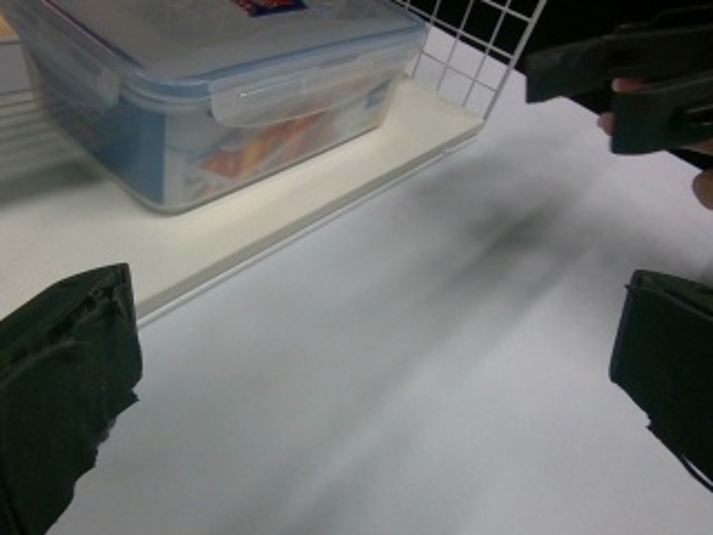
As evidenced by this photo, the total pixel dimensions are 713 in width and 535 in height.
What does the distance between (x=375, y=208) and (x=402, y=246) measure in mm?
33

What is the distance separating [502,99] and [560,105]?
0.239 ft

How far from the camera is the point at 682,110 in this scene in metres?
0.190

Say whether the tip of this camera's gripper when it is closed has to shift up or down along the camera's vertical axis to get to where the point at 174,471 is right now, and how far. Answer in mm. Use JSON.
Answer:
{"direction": "down", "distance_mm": 60}

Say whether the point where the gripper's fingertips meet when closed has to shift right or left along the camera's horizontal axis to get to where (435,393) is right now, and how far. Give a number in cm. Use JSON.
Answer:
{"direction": "right", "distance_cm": 3.0}

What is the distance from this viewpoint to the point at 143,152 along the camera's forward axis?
8.02 inches

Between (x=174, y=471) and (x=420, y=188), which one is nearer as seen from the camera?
(x=174, y=471)

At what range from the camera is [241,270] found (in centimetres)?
22.7

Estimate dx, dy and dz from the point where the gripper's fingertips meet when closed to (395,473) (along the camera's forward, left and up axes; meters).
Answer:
(0.065, -0.011, -0.068)

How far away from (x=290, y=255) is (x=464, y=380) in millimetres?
102

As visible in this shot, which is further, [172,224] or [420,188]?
[420,188]

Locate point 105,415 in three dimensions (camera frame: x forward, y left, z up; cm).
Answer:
(7.2, 3.9, -2.3)

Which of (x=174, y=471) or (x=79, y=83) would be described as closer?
(x=174, y=471)

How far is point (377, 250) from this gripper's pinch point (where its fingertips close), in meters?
0.150

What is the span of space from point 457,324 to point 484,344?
0.016 m

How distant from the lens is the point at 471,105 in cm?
42.5

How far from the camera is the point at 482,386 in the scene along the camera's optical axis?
8.57 inches

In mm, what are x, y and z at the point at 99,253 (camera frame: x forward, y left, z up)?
(198, 109, 6)

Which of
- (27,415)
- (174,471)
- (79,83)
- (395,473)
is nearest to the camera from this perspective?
(27,415)

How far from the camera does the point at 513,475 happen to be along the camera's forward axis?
19.1cm

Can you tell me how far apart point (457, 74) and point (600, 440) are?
0.361 metres

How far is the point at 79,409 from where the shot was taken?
0.066 metres

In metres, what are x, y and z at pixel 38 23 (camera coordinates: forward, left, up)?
(0.201, 0.138, 0.106)

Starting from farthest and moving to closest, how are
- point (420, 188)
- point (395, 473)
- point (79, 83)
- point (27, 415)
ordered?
point (420, 188) > point (79, 83) > point (395, 473) > point (27, 415)

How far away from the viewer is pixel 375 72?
273 mm

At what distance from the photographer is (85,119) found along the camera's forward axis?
222mm
